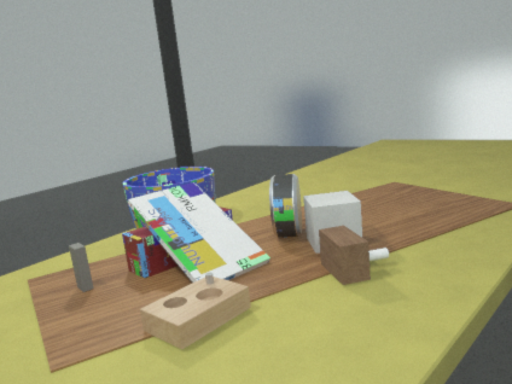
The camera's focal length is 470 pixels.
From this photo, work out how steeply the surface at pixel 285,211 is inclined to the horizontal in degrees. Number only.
85
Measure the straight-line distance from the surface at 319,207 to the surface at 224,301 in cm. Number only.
19.0
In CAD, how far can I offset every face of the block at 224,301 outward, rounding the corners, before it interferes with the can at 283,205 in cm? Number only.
14.6
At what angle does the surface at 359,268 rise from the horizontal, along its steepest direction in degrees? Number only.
90
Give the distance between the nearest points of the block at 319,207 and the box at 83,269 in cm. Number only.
26.6
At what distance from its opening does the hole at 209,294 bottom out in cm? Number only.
0.9
